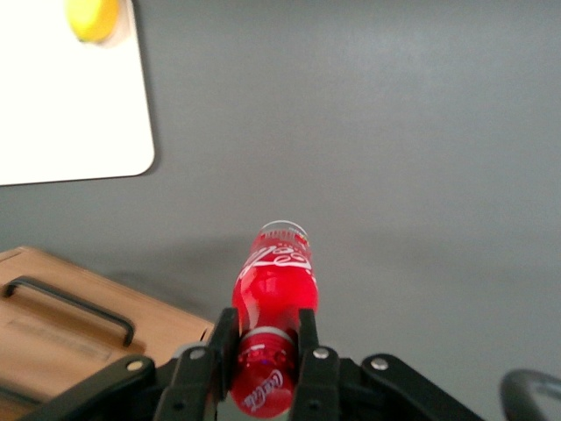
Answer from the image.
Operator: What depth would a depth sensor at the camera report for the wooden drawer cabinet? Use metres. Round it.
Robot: 0.41 m
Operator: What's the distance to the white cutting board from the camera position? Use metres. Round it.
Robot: 0.49 m
